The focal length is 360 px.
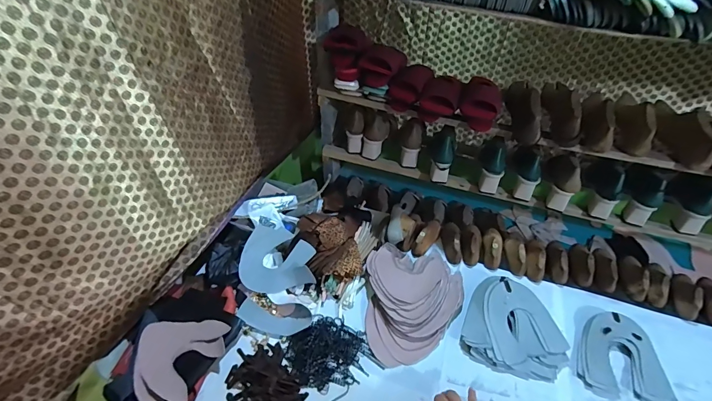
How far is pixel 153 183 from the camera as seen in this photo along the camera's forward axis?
70.0 cm

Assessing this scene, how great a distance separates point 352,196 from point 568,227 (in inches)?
29.50

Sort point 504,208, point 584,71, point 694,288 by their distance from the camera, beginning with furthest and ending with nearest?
point 504,208, point 584,71, point 694,288

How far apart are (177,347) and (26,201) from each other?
388 mm

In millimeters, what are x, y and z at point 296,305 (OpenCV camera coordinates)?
(-136, 241, 827)

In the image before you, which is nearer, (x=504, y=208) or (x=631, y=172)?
(x=631, y=172)

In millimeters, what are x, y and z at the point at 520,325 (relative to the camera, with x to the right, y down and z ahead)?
(356, 270, 779)

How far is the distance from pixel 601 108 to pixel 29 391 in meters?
1.280

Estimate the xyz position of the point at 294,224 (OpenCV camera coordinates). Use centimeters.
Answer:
(-16.9, 6.5, 98.3)

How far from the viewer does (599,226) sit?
1.233 m

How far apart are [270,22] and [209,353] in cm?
81.9

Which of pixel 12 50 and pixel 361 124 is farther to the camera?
pixel 361 124

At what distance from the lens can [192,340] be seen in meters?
0.752

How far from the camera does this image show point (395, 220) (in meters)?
0.945

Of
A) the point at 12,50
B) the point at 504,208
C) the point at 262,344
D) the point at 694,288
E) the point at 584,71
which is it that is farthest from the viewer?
the point at 504,208

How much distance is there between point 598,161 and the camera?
95.5 cm

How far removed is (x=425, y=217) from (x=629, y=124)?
1.856 ft

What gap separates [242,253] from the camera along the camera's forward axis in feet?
2.769

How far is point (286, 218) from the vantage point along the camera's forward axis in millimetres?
988

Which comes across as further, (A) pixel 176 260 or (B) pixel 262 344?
(A) pixel 176 260

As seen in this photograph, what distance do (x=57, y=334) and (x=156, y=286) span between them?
237 millimetres

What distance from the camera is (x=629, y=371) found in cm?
73.6

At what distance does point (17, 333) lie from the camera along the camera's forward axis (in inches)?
21.47
